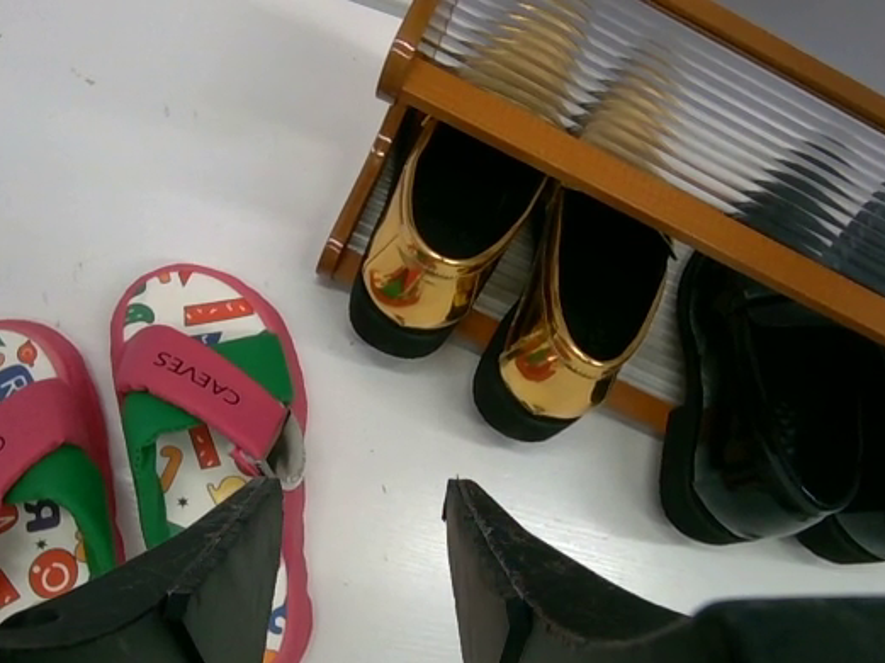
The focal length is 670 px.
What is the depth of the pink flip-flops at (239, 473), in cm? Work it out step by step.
Physical size ≈ 8.7 cm
Opposite edges: (136, 492), (301, 462)
Apparent size = sqrt((301 - 136)^2 + (492 - 462)^2) = 168 px
Depth = focal length * physical size / apparent size = 670 * 8.7 / 168 = 34.7 cm
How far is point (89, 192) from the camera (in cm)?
43.5
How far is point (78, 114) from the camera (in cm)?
44.5
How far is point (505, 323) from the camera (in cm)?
41.1
